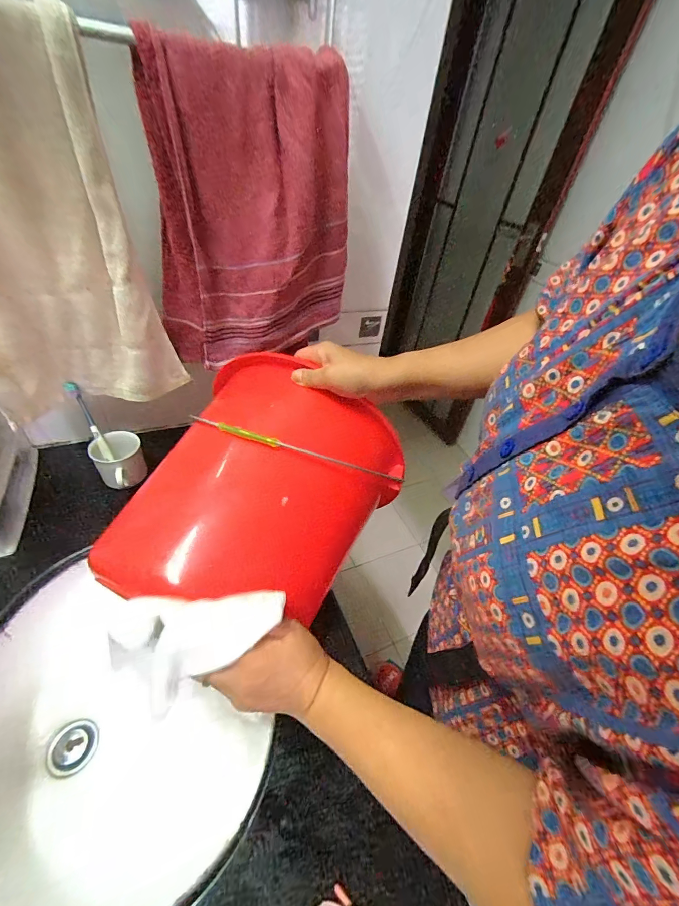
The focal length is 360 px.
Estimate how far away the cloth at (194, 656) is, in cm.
29.5
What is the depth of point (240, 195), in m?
0.454
